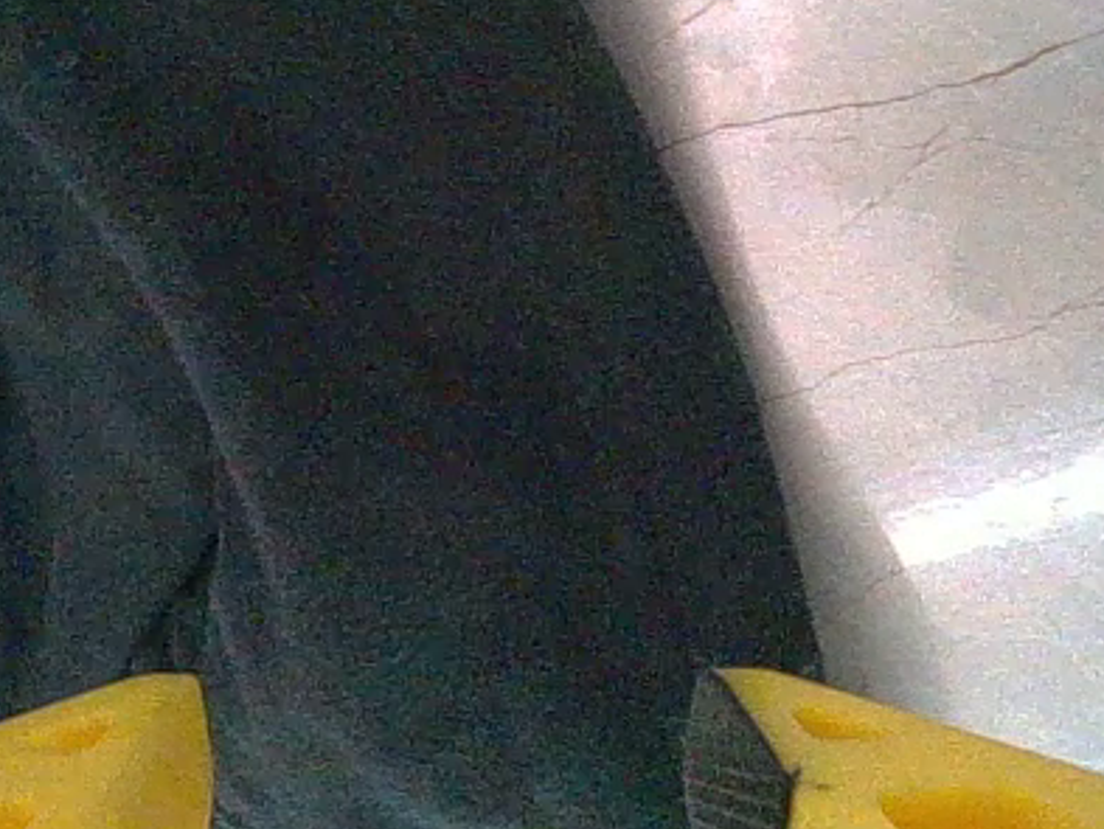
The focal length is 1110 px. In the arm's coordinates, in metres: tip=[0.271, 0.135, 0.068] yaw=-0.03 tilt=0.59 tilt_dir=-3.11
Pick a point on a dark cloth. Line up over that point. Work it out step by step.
Dark cloth: pixel (122, 245)
Where the gripper would land: (702, 420)
Offset right in the picture ~ -0.077 m
Offset up in the picture ~ 0.012 m
Picture right, in the arm's axes = (cos(yaw), sin(yaw)) = (cos(-0.03), sin(-0.03)) = (1.000, -0.030)
Picture up, in the arm's axes = (-sin(yaw), cos(yaw)) = (0.030, 1.000)
Move = offset right * picture right + offset up * picture up = -0.077 * (1.000, -0.030) + 0.012 * (0.030, 1.000) = (-0.077, 0.014) m
New position = tip + move = (0.271, 0.135) + (-0.077, 0.014) = (0.194, 0.149) m
Distance to move = sqrt((-0.077)**2 + 0.014**2) = 0.078 m
Lined up to begin with (within 0.02 m)? 0.078 >= 0.02, so no
